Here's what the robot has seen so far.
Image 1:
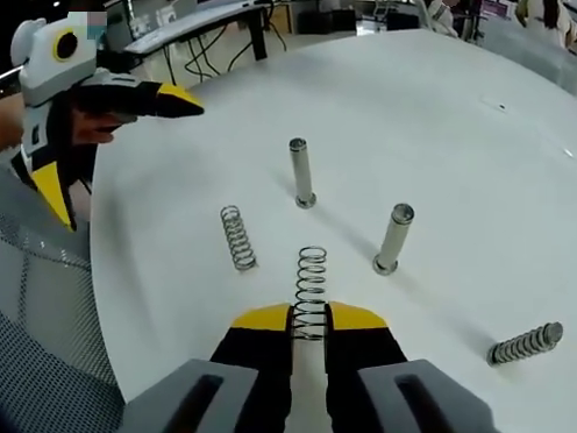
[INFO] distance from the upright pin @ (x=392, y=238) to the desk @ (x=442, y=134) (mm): 196
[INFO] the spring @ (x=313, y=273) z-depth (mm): 162
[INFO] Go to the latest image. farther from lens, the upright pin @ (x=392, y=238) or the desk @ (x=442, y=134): desk
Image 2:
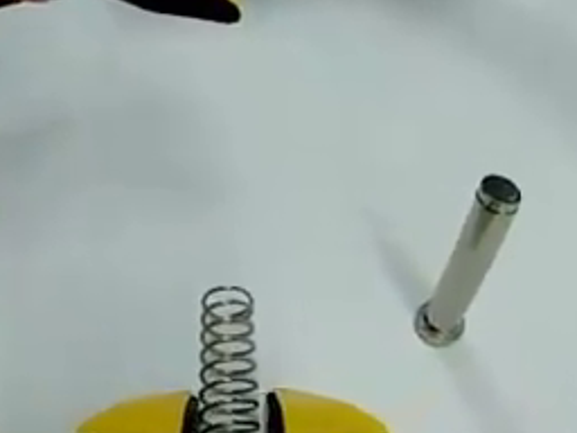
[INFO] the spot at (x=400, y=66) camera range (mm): 277
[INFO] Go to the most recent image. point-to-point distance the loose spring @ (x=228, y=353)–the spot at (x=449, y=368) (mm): 68
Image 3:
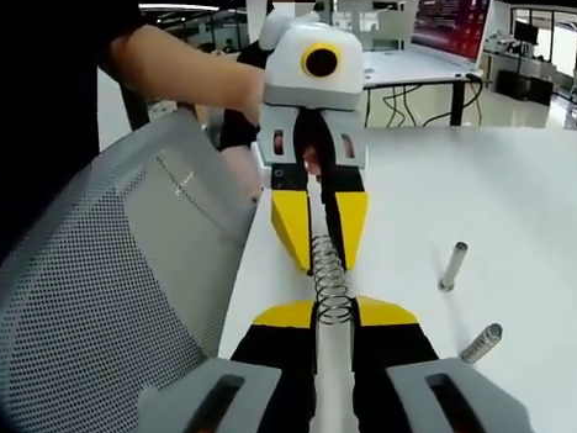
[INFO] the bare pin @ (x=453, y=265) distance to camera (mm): 195
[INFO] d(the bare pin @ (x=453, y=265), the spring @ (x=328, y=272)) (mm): 132
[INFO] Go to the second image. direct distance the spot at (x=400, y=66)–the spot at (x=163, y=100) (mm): 143
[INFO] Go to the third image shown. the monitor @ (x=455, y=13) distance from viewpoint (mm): 339
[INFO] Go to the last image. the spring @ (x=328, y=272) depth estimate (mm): 144
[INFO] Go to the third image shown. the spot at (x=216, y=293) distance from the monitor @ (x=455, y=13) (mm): 663
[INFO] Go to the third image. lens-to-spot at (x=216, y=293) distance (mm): 269
